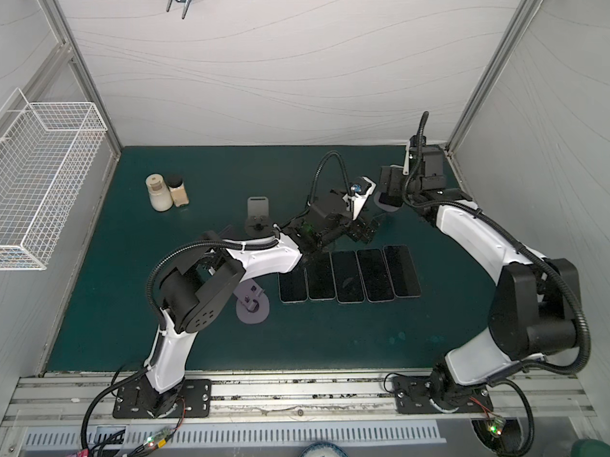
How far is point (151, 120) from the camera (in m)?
1.194
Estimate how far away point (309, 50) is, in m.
0.977
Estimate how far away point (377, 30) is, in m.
0.946
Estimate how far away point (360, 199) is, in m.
0.746
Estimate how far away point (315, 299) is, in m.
0.893
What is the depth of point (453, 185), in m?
1.172
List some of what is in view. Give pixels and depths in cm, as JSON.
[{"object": "phone with cracked screen", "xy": [372, 264], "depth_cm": 95.3}, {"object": "small brown bottle", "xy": [176, 186], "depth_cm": 101.6}, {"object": "cream plastic bottle", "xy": [161, 199], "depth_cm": 105.3}, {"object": "black folding phone stand", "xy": [317, 209], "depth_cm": 68.5}]
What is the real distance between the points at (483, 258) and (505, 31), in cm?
73.9
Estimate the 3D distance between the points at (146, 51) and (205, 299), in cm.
76.4
